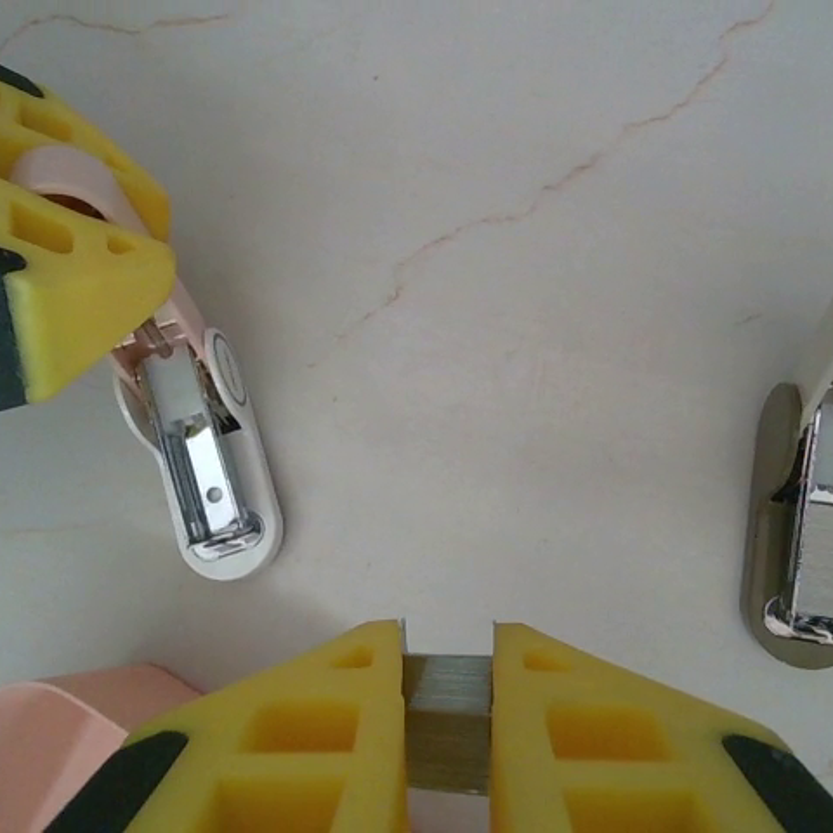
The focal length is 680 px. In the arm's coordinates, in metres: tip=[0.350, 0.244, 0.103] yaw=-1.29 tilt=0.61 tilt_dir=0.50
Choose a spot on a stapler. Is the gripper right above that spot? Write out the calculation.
Stapler: at (828, 521)
Spot straight below the gripper: (452, 660)
Error right in the image ≈ 0.075 m
Error up in the image ≈ 0.018 m
Image right, in the arm's axes = (cos(yaw), sin(yaw)) = (cos(-1.29), sin(-1.29)) = (0.277, -0.961)
Image up, in the arm's axes = (-sin(yaw), cos(yaw)) = (0.961, 0.277)
Move = error right * image right + error up * image up = 0.075 * (0.277, -0.961) + 0.018 * (0.961, 0.277) = (0.038, -0.067) m
New position = tip + move = (0.350, 0.244) + (0.038, -0.067) = (0.388, 0.177) m
Length of the move = sqrt(0.038^2 + (-0.067)^2) = 0.077 m
Lined up (within 0.02 m)? 0.077 >= 0.02, so no
